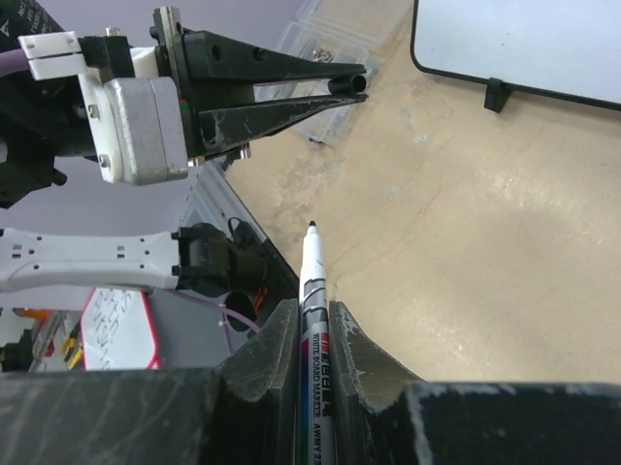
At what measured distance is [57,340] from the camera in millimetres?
1358

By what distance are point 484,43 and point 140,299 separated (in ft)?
2.58

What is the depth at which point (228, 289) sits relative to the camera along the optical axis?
22.66 inches

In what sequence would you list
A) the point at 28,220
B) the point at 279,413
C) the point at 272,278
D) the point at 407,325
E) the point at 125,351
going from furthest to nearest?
the point at 125,351
the point at 28,220
the point at 272,278
the point at 407,325
the point at 279,413

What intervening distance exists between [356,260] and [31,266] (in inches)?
14.63

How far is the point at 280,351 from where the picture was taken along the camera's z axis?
94 mm

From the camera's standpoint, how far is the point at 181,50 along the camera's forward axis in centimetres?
21.0

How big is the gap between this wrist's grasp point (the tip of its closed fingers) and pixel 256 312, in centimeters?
50.0

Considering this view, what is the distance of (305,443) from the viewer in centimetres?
9.4

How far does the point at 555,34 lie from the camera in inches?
13.90

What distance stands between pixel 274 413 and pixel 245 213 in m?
0.66

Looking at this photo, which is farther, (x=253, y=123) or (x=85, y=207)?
(x=85, y=207)

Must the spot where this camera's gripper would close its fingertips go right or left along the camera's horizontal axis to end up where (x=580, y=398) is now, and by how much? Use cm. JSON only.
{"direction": "right", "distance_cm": 2.0}

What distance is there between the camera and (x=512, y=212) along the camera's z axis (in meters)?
0.40

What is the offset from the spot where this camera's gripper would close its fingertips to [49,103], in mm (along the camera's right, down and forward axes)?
(-148, -100, 89)

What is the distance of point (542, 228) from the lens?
38.2cm

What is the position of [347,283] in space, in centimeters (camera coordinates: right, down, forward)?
(4.8, 6.5, 53.5)

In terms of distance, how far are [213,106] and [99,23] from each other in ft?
1.64

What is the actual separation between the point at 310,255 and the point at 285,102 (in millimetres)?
127

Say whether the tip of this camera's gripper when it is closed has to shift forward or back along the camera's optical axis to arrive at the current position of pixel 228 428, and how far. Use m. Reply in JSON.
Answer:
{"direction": "back", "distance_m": 0.103}

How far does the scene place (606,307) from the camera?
1.104 feet

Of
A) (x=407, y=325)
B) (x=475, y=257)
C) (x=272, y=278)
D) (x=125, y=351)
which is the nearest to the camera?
(x=475, y=257)

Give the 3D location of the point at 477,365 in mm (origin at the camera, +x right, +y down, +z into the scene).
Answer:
(162, 129, 401)

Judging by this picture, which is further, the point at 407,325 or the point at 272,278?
the point at 272,278

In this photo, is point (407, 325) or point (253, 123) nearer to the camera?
point (253, 123)

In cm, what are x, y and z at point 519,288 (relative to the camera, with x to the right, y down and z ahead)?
(19.6, 5.2, 38.8)

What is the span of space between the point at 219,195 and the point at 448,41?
18.92 inches
